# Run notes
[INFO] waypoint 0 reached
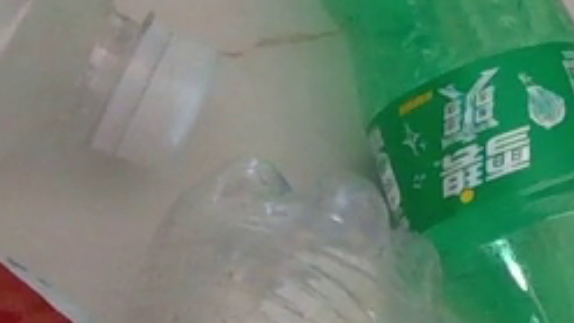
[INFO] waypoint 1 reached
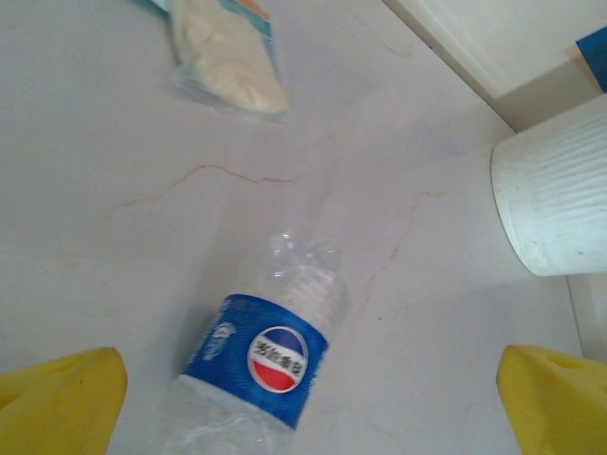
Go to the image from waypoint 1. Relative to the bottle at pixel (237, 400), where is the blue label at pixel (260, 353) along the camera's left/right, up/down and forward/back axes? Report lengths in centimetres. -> right by 0.8 cm, up by 1.5 cm, forward by 1.1 cm
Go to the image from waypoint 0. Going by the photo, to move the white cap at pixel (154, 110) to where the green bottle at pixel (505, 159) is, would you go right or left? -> right
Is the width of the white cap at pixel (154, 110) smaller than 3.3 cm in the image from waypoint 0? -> yes
